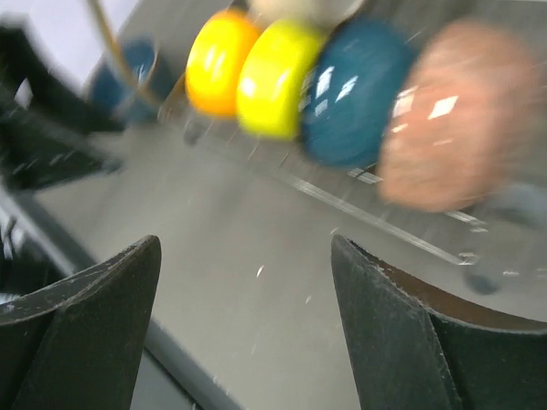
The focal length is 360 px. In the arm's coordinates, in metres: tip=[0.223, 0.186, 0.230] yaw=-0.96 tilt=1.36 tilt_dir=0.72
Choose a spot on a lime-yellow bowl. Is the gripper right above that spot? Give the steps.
Lime-yellow bowl: at (277, 68)
Going straight down, the gripper lands at: (357, 310)
Gap right in the image: about -0.011 m
Gap up in the image: about 0.171 m
Image right, in the arm's axes = (cos(yaw), sin(yaw)) = (cos(-0.96), sin(-0.96)) = (0.574, -0.819)
Image up, in the arm's axes = (-sin(yaw), cos(yaw)) = (0.819, 0.574)
Move = gap right * image right + gap up * image up = -0.011 * (0.574, -0.819) + 0.171 * (0.819, 0.574) = (0.134, 0.107) m
Goal = tip + move = (0.223, 0.186) + (0.134, 0.107) = (0.357, 0.293) m
Distance to move = sqrt(0.134^2 + 0.107^2) = 0.171 m
Lined up (within 0.02 m)? 0.171 >= 0.02, so no
